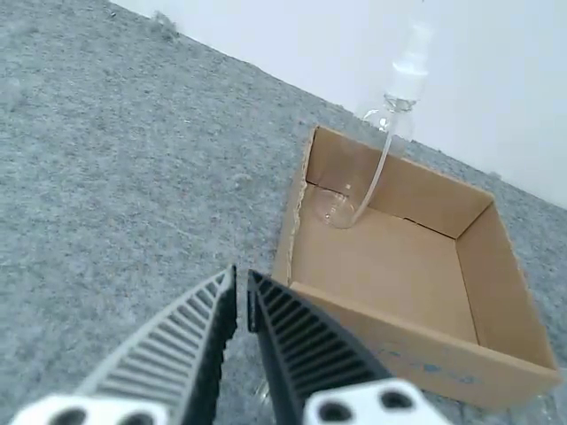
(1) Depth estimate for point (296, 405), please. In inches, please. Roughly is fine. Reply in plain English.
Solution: Seen from the camera, point (296, 405) lies at a depth of 3 inches.
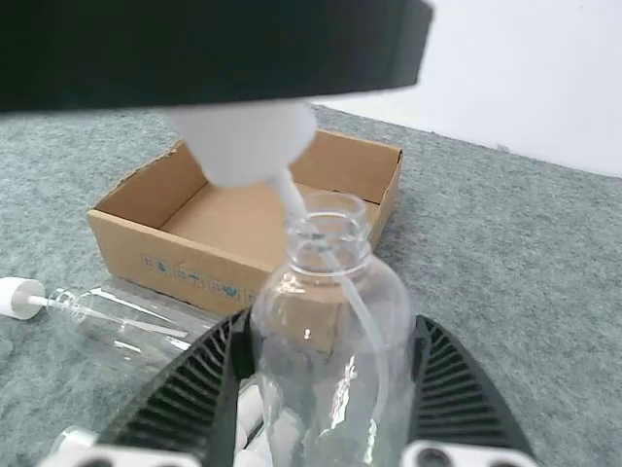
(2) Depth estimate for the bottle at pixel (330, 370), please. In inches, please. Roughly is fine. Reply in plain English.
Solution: Seen from the camera, the bottle at pixel (330, 370) lies at a depth of 4 inches.
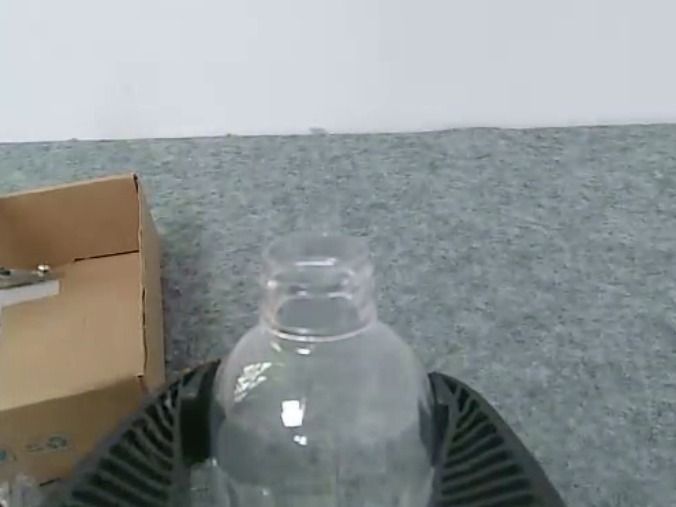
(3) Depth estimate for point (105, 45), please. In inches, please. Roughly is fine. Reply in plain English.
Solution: Seen from the camera, point (105, 45) lies at a depth of 15 inches.
